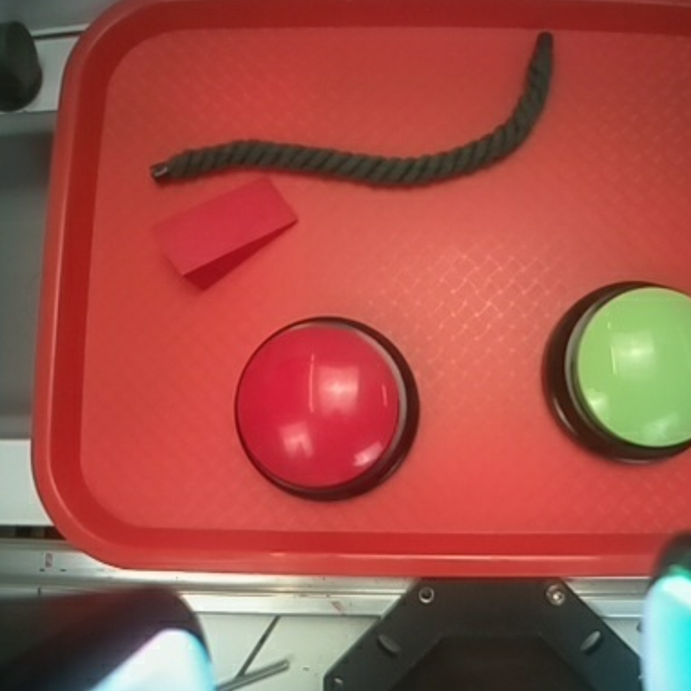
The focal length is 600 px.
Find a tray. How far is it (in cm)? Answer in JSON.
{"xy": [465, 528], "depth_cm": 29.2}
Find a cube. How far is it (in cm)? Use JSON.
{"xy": [223, 229], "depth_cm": 29.4}
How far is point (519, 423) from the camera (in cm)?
29.6
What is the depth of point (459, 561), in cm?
27.9
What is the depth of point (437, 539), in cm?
28.8
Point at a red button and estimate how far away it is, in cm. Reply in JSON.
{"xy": [323, 401], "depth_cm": 26.7}
